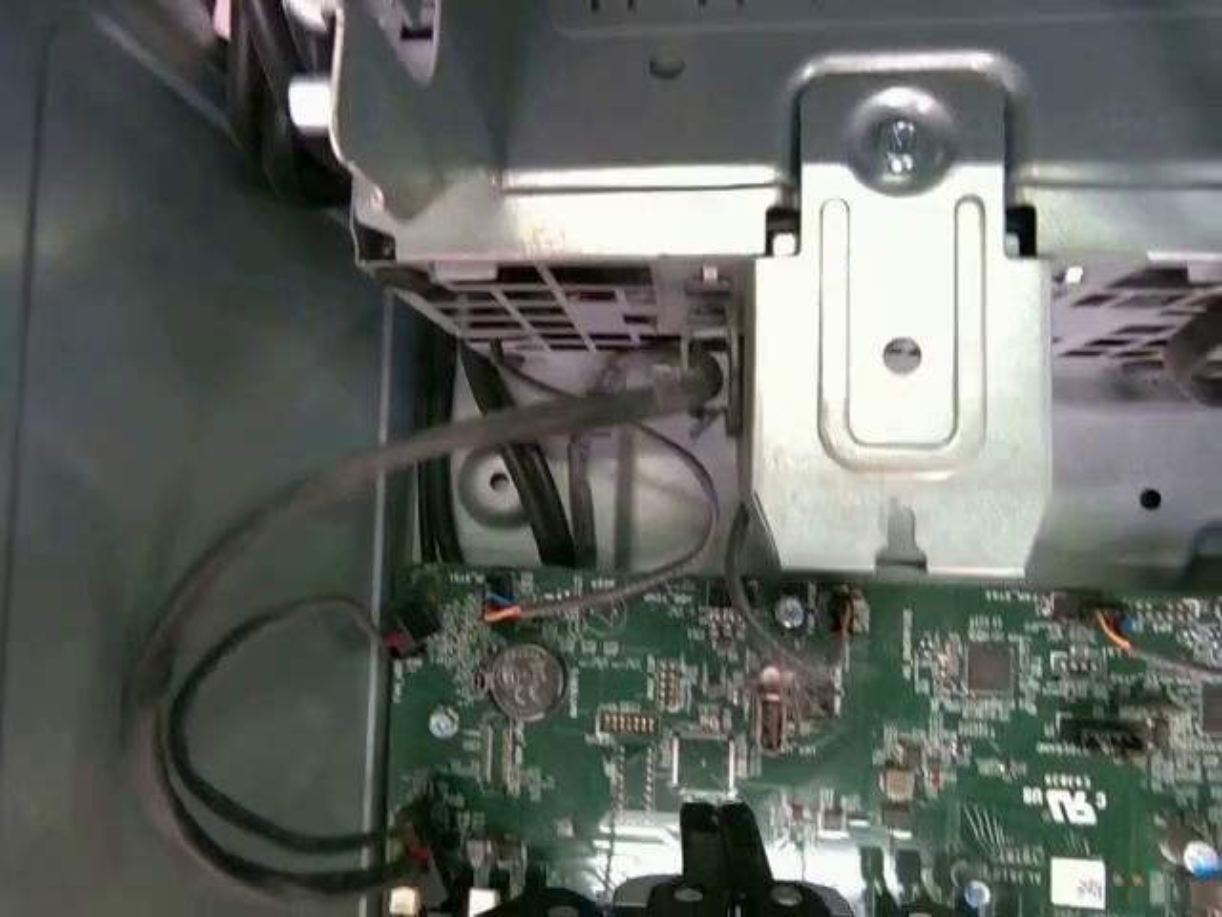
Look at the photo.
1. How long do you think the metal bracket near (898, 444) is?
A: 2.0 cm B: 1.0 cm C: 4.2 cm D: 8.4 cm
D
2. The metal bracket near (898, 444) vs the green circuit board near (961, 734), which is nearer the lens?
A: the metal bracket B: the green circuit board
A
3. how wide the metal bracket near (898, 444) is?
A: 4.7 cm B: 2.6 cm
A
